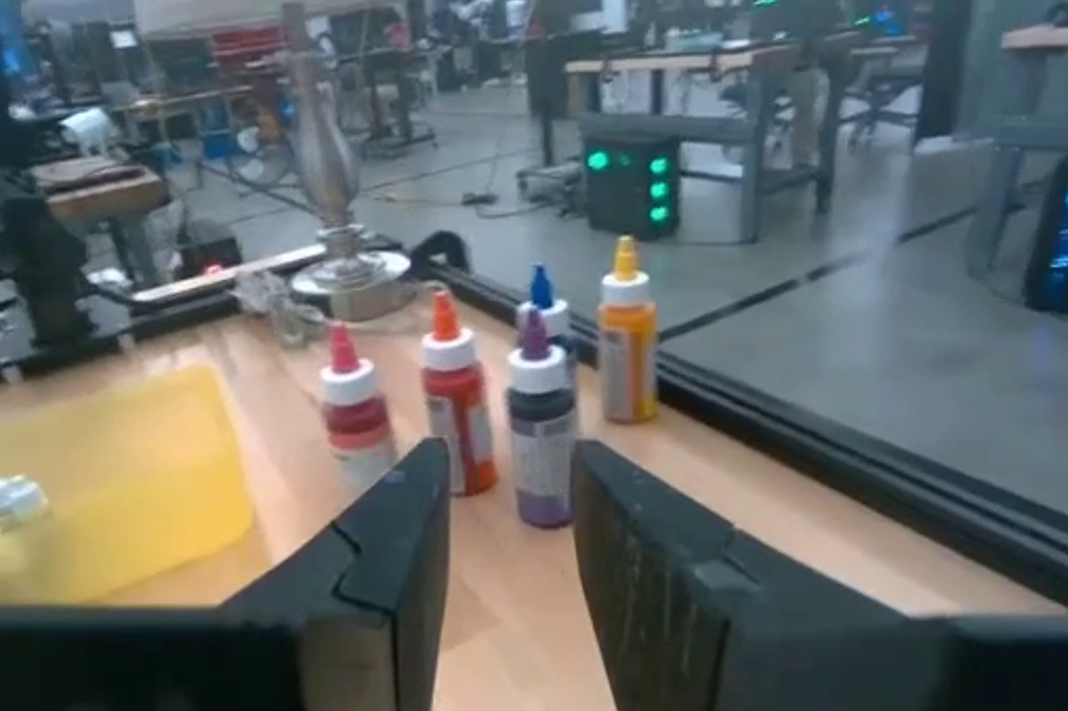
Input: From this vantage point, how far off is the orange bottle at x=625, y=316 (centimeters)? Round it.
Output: 42 cm
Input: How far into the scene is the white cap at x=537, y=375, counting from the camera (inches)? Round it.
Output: 13 in
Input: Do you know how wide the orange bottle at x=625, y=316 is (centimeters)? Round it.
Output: 3 cm
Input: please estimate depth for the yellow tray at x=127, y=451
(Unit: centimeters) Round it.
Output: 46 cm
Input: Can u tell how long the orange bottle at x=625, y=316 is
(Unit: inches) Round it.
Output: 5 in
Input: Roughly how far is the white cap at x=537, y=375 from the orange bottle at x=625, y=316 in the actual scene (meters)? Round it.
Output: 0.12 m
